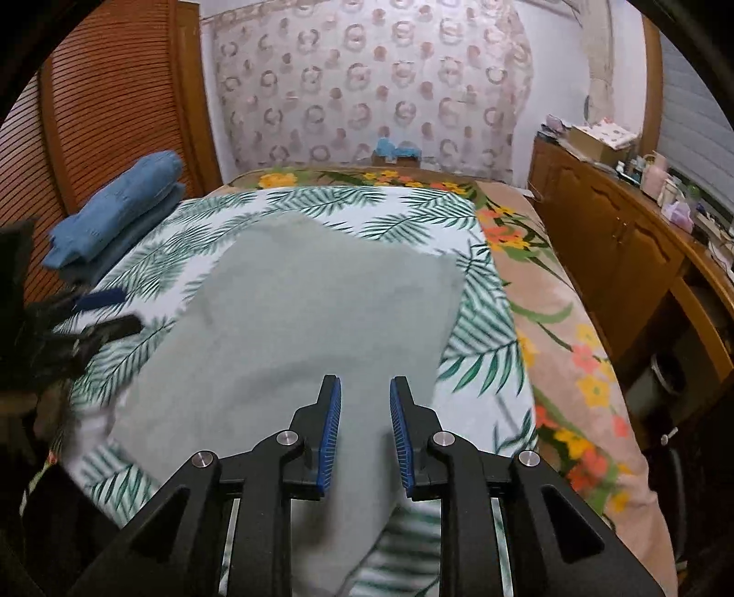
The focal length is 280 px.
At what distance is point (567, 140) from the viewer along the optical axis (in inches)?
49.27

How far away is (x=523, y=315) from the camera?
0.55 metres

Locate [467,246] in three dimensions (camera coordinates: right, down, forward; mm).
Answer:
(91, -62, 230)

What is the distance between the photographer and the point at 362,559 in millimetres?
90

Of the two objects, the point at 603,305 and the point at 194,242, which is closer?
the point at 194,242

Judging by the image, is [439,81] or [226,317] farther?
[439,81]

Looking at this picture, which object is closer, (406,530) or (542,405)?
(406,530)

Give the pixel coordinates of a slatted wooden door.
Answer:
(115,101)

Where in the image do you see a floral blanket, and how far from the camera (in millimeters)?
[564,331], 512 millimeters

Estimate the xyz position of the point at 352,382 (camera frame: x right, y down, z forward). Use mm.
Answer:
(-4, 31, 143)

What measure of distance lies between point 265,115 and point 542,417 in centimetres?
241.5

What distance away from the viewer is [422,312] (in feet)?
0.56

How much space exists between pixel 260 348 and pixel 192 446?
0.07m

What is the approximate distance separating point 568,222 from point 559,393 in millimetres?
1451

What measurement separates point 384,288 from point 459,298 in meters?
0.05

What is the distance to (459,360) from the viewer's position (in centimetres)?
15.3

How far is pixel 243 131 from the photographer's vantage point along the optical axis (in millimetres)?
1851

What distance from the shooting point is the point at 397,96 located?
1.60 meters

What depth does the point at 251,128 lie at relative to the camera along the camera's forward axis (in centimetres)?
183.5
